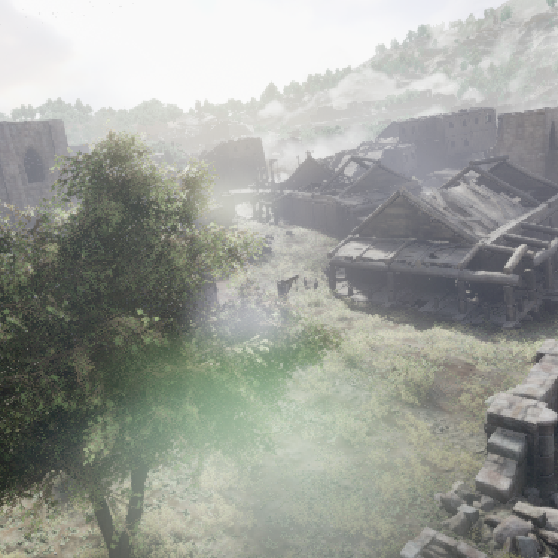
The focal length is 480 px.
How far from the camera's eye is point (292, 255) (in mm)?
39989

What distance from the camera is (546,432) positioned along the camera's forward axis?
47.1ft

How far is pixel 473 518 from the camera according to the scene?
1297 centimetres

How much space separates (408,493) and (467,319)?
14343 mm

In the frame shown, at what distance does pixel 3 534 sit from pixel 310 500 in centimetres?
825

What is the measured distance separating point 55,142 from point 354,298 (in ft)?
90.3

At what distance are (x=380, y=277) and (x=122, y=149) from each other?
84.8 ft

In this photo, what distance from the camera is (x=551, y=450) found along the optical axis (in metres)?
14.5

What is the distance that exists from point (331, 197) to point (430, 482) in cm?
3284

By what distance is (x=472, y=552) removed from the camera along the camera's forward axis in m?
11.4

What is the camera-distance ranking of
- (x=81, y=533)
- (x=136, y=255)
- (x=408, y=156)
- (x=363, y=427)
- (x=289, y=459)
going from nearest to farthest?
(x=136, y=255), (x=81, y=533), (x=289, y=459), (x=363, y=427), (x=408, y=156)

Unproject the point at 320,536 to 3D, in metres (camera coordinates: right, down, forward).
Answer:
(0.97, 6.39, 12.44)

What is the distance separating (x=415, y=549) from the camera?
446 inches

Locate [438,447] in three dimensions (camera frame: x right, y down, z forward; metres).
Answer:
(4.98, 5.29, 16.01)

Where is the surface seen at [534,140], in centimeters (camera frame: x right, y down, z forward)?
(2784, -1544, 5416)

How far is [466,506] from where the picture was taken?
13258 mm

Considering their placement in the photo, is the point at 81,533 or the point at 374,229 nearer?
the point at 81,533

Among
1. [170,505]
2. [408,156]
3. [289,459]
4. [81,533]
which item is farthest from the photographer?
[408,156]

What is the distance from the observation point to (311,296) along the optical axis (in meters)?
31.2

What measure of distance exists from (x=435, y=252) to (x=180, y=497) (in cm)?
2009

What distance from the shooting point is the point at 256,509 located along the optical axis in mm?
13495

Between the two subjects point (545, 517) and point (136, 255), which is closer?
point (136, 255)

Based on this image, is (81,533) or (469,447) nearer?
(81,533)
